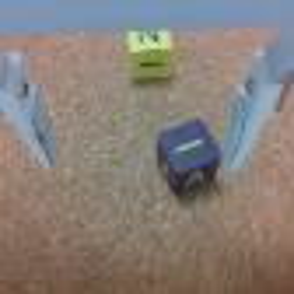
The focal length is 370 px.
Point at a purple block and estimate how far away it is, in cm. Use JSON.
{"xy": [187, 155], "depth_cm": 24.2}
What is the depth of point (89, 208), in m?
0.263
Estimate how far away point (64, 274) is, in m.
0.240
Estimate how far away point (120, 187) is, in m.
0.271
